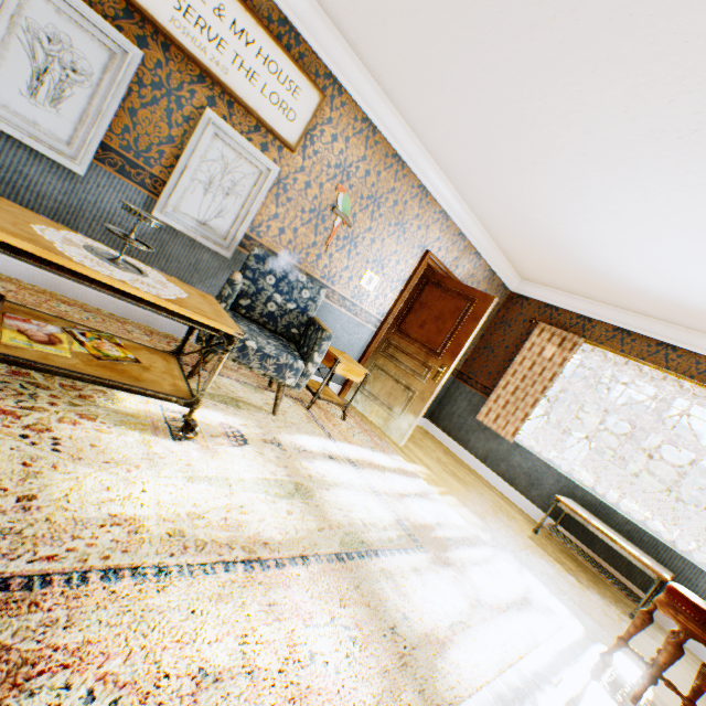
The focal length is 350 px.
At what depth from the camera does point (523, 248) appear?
16.6 ft

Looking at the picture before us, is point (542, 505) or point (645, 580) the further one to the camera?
point (542, 505)

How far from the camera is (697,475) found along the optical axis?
54.1 m

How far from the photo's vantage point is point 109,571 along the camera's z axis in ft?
3.77

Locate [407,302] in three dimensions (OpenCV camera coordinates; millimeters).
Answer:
(792, -728, 5121)

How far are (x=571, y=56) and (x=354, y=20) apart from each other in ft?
5.80

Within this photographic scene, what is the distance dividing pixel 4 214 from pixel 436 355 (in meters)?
4.13

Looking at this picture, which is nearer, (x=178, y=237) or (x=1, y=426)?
(x=1, y=426)

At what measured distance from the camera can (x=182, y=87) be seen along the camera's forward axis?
9.25 feet

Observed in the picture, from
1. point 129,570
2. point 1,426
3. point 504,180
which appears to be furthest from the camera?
point 504,180

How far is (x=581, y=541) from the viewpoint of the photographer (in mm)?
4602

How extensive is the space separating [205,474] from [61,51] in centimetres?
299

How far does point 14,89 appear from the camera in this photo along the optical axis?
2350 mm

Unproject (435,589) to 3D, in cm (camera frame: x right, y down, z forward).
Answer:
(48, 139, 208)

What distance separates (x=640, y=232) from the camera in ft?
10.9

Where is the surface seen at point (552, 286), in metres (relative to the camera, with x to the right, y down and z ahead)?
(3.24, -1.09, 5.74)

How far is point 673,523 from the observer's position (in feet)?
14.3

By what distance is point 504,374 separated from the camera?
5902mm

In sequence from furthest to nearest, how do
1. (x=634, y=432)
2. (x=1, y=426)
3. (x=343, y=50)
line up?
(x=634, y=432) → (x=343, y=50) → (x=1, y=426)

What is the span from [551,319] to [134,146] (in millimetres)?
5929

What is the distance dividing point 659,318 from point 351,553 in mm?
5134

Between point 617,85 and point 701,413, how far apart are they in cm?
7614

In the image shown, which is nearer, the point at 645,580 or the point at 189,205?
the point at 189,205
